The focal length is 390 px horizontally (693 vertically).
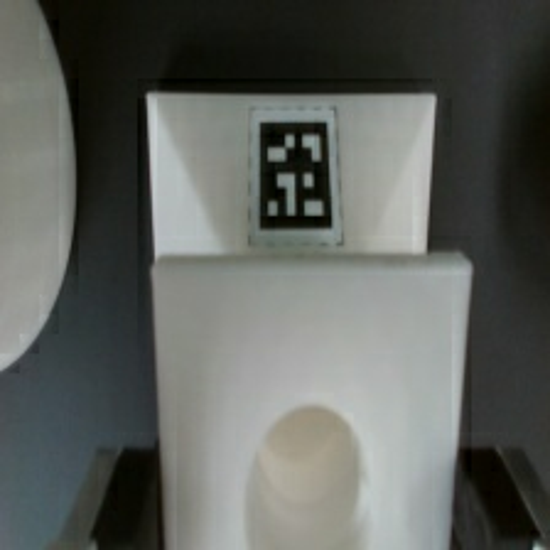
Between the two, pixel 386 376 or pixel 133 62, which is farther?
pixel 133 62

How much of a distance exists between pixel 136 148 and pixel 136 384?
0.153 ft

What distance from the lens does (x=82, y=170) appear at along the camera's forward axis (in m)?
0.13

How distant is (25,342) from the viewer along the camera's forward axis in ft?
0.43

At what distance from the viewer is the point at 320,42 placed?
12.3cm

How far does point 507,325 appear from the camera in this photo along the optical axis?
0.14 meters

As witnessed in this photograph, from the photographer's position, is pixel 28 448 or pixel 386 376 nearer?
pixel 386 376

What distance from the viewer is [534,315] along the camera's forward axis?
0.14 metres

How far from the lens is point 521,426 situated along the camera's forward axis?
5.72 inches

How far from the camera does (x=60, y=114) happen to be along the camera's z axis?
0.401ft

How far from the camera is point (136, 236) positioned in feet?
0.43

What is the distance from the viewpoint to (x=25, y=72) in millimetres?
111

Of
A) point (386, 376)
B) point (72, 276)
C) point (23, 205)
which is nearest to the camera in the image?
point (386, 376)

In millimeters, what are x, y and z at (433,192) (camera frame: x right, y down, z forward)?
(52, -15, 131)

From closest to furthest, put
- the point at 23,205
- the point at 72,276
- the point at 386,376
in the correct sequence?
the point at 386,376 < the point at 23,205 < the point at 72,276

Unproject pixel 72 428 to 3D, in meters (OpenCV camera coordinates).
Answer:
(-0.074, 0.032, 0.139)

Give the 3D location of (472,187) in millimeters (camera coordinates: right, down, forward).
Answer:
(66, -16, 132)

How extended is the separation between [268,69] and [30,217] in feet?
0.25

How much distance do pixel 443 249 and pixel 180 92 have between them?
93mm

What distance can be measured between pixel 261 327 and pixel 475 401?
10.9 centimetres

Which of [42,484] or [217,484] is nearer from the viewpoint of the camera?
[217,484]

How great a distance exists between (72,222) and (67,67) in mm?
28
